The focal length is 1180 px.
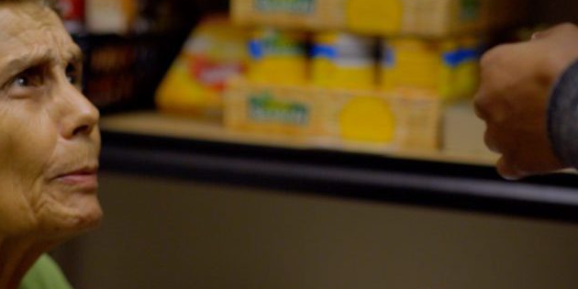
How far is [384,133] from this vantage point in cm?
168

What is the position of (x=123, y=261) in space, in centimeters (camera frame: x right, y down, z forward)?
(-34, 24, 243)

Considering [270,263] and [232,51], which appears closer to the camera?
[232,51]

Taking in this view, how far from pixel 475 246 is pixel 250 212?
1.52 feet

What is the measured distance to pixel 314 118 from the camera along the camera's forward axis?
1.73 m

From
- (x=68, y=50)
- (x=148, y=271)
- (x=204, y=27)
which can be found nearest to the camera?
(x=68, y=50)

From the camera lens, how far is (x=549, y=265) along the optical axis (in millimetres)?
2000

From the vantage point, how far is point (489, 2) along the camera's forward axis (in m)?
1.79

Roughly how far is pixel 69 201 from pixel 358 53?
2.01ft

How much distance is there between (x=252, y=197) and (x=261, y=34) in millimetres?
575

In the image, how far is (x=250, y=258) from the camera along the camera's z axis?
2301 millimetres

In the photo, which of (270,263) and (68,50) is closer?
(68,50)

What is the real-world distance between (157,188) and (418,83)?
33.7 inches

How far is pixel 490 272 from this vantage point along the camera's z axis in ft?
6.68

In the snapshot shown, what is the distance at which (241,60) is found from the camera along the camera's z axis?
1.91 m

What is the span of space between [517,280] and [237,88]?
0.61m

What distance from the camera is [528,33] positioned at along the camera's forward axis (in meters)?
1.78

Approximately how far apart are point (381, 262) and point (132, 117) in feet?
1.79

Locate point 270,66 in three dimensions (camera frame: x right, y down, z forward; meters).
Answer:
(-0.03, -0.12, 1.78)

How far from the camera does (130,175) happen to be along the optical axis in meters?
1.82

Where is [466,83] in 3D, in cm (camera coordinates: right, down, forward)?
(26, -9, 175)

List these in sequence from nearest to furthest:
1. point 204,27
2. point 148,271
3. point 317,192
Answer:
1. point 317,192
2. point 204,27
3. point 148,271

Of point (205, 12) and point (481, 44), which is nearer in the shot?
point (481, 44)
